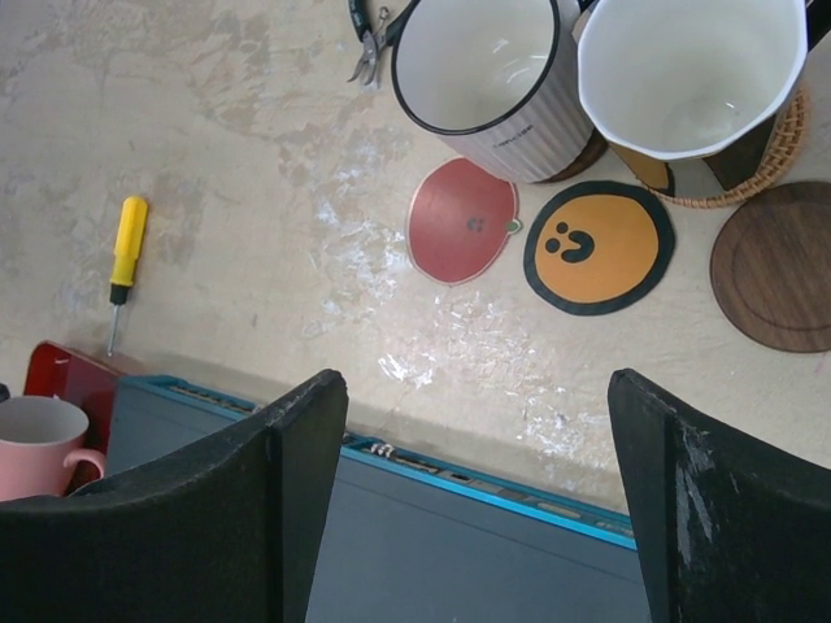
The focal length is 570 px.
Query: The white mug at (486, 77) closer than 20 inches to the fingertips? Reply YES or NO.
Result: YES
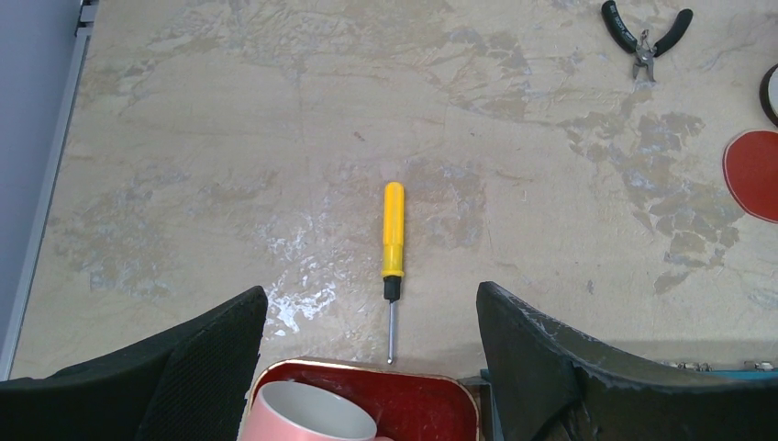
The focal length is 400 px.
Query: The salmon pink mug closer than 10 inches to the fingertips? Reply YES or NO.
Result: YES
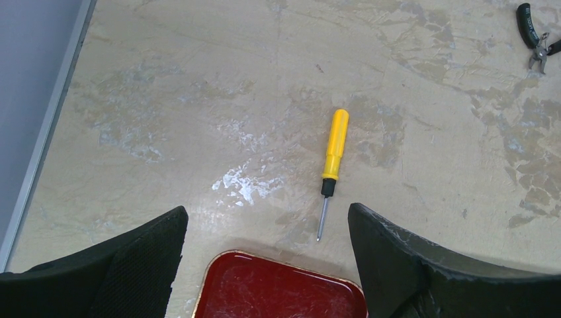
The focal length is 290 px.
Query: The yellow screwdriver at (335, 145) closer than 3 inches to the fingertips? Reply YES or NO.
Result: NO
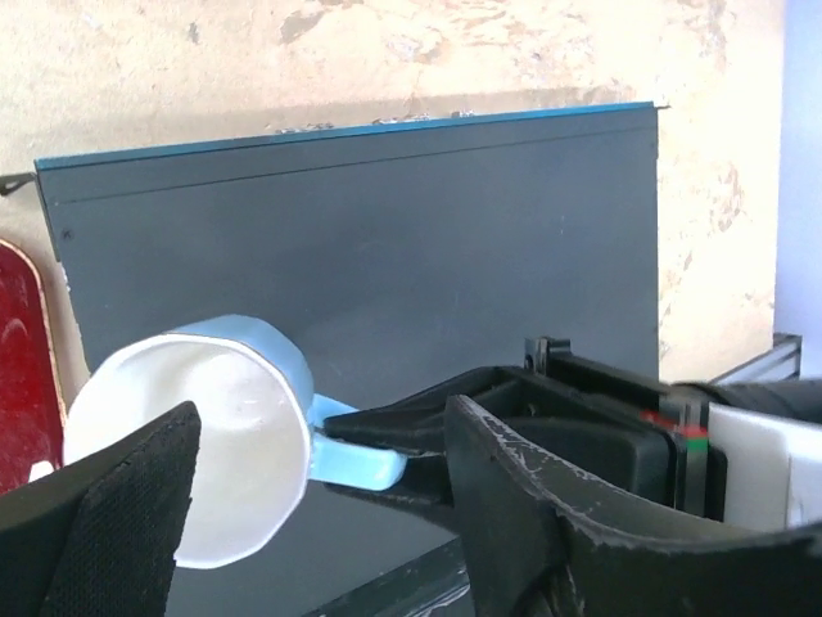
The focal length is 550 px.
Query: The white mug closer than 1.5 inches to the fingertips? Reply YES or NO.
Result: NO
